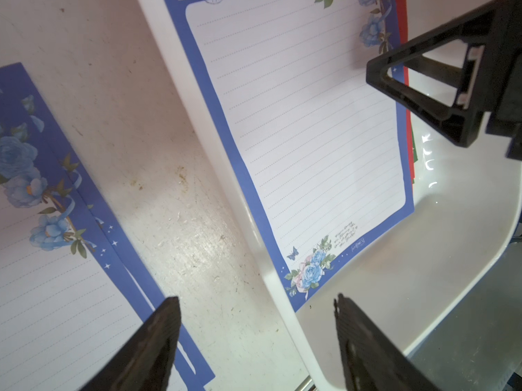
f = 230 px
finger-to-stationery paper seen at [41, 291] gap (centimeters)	13.7
